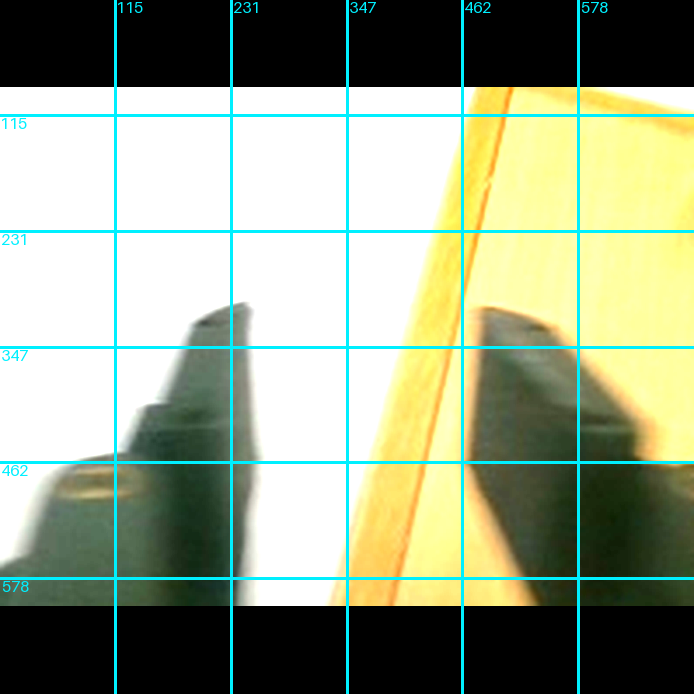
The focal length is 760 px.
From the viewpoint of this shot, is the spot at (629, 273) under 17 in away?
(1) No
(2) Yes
2
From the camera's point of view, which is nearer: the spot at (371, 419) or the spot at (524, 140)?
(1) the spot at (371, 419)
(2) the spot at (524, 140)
1
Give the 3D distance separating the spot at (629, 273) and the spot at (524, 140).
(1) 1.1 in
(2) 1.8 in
2
